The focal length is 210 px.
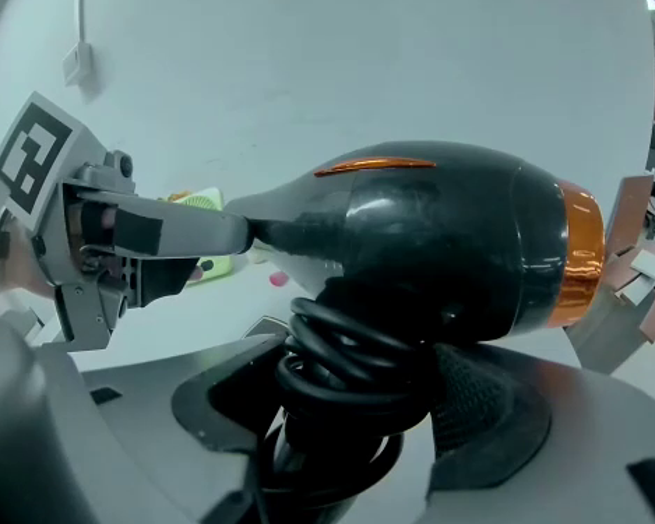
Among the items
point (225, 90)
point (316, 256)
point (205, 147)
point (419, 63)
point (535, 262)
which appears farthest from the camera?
point (205, 147)

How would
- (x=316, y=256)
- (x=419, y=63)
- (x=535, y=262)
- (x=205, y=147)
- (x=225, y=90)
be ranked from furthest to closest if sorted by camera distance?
(x=205, y=147)
(x=225, y=90)
(x=419, y=63)
(x=316, y=256)
(x=535, y=262)

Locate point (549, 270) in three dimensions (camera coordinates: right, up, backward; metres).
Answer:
(0.086, -0.006, -0.057)

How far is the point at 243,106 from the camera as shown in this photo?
336mm

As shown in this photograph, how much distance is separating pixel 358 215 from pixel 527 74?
57.7 cm

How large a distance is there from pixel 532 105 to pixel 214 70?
69.3cm

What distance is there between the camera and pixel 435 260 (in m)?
0.074

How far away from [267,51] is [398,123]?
0.285m

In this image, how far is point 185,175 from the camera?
424 mm

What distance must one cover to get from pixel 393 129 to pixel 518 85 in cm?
32.0

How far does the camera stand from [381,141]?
36.1 cm

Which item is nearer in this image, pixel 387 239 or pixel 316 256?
pixel 387 239

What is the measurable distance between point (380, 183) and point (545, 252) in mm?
73

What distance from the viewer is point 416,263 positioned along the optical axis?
0.254 ft

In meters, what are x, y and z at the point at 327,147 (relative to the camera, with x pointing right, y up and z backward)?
(-0.004, 0.221, -0.375)

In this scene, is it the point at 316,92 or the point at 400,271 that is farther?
the point at 316,92

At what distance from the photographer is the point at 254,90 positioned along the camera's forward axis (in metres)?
0.316

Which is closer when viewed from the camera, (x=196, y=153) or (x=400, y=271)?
(x=400, y=271)

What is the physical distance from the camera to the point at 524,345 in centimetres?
14.4

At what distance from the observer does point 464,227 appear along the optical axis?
68 millimetres

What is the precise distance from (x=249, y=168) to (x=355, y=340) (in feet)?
1.405

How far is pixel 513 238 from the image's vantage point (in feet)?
0.200

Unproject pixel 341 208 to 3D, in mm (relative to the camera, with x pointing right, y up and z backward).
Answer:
(6, 23, -90)
